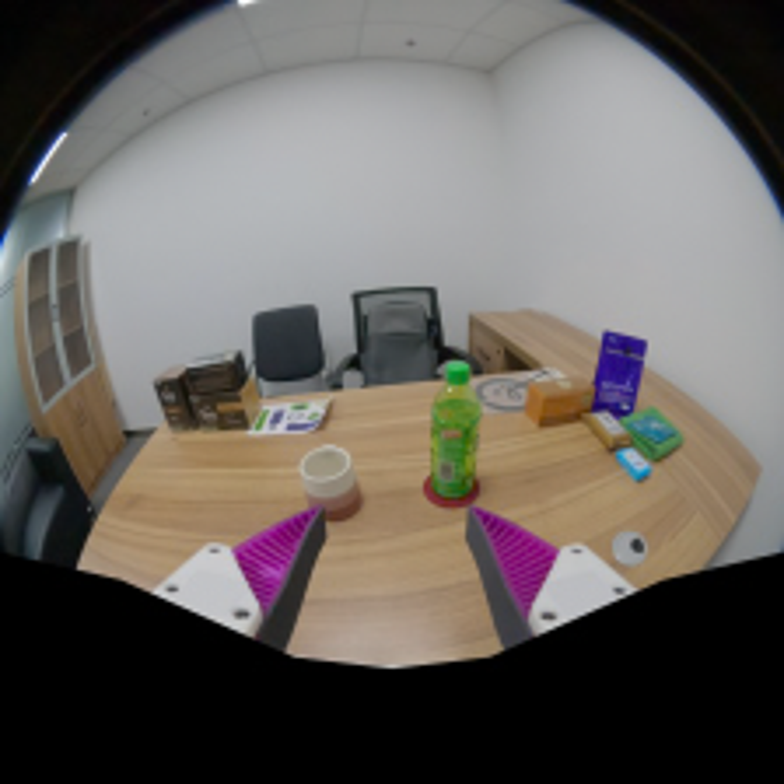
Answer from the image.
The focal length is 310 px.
How wide do my fingers need to spread to hold the green bottle? Roughly is fine. Maybe 0.06 m.
Find the distance between the brown box at pixel (x=558, y=400) and the camera. Roughly is fine. Close to 0.55 m.
Tell me how far it is between the purple carton at pixel (x=621, y=358) and the brown box at pixel (x=558, y=400). Roughly is fine. Around 0.20 m.
distance from camera to the purple carton? Roughly is fine. 0.53 m or so.
